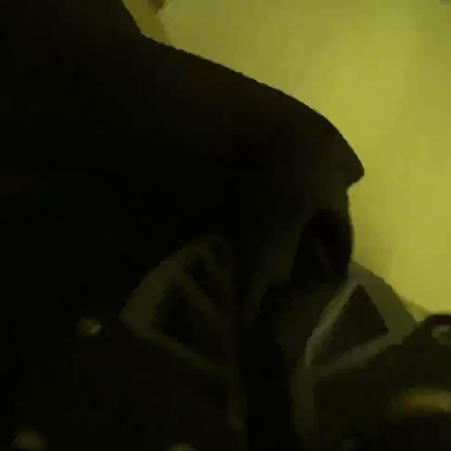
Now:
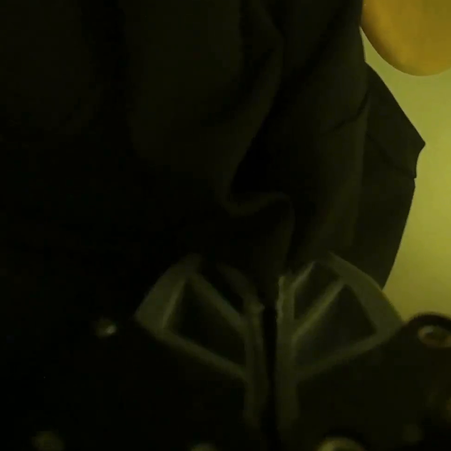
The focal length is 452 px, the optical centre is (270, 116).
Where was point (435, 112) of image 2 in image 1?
[318, 39]
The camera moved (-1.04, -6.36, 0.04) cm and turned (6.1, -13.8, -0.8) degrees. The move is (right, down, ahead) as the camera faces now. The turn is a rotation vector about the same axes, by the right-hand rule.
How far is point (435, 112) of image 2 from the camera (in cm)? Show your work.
Match in image 1: (318, 39)
Lens distortion: small
Without the rotation = (318, 39) rotated by (-6.1, 13.8, 0.8) degrees = (433, 87)
Parallax in y = 87 − 112 = -25 px
Pixels from centre = 87 − 116 = -29 px
Depth = (focal length × move down − pixels from centre × move ahead) / parallax = (452 × (-6.36) − (-29) × 0.04) / (-25) = (-2874.72 − (-1.16)) / (-25) = -2873.56 / (-25) = 114.9 cm
